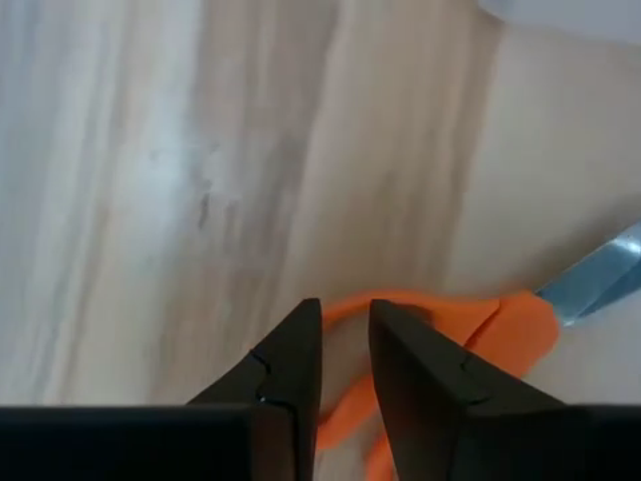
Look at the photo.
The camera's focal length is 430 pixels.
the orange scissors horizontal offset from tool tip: Right 4 cm.
